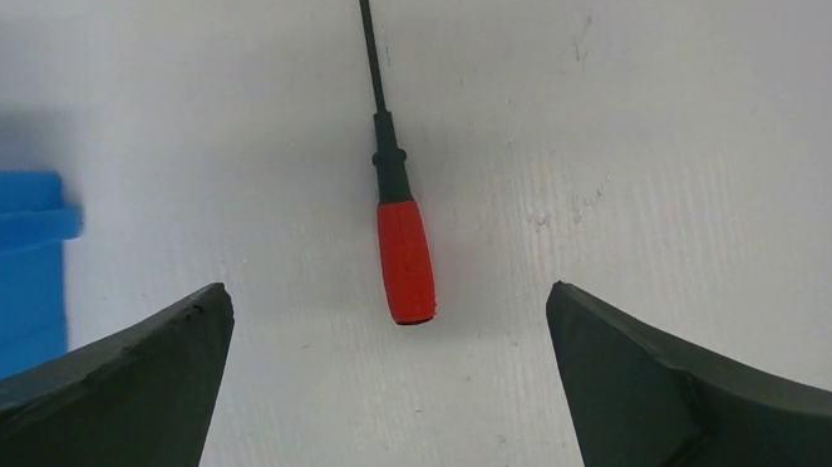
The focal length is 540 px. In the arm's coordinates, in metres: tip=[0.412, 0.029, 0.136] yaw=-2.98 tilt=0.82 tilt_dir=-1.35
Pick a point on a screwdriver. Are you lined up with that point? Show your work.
Screwdriver: at (400, 229)
Spot straight below the gripper: (408, 253)
Gap right in the image ≈ -0.003 m
Gap up in the image ≈ 0.011 m
Image right, in the arm's axes = (cos(yaw), sin(yaw)) = (cos(-2.98), sin(-2.98)) = (-0.987, -0.161)
Image up, in the arm's axes = (-sin(yaw), cos(yaw)) = (0.161, -0.987)
Move = gap right × image right + gap up × image up = -0.003 × (-0.987, -0.161) + 0.011 × (0.161, -0.987) = (0.005, -0.010) m
New position = tip + move = (0.412, 0.029) + (0.005, -0.010) = (0.417, 0.019) m
Distance to move = √(0.005² + (-0.010)²) = 0.011 m
Lined up (within 0.02 m)? 0.011 < 0.02, so yes
